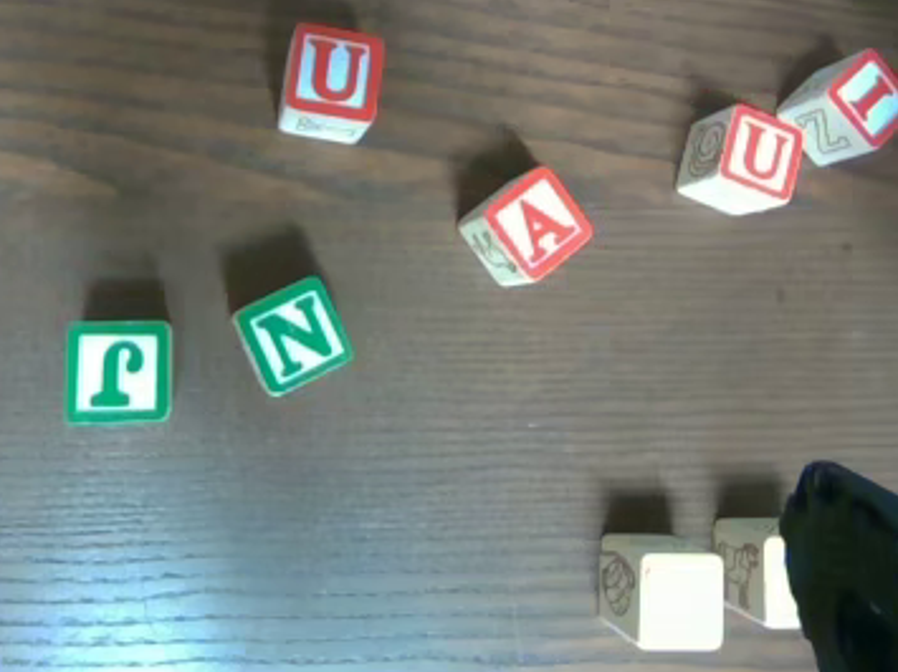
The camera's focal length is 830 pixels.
Prompt: Not the length, the width: how wide is the red-lettered cube at <527, 228> (m)? Leave out the unit.
Response: 0.037

Prompt: I need the width of the green-faced cube at <117, 347>. Use m. Leave out the unit.
Response: 0.030

Prompt: The red-lettered cube at <527, 228> and the green-faced cube at <117, 347>: distance (m)? Leave out the unit.
Response: 0.137

